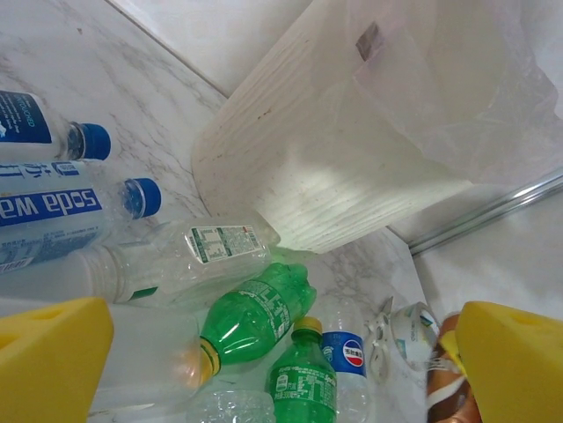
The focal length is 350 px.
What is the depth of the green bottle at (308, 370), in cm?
31.1
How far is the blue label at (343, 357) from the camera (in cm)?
34.1
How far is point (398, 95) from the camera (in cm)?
24.7
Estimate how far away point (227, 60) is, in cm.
50.5
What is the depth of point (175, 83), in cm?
45.4
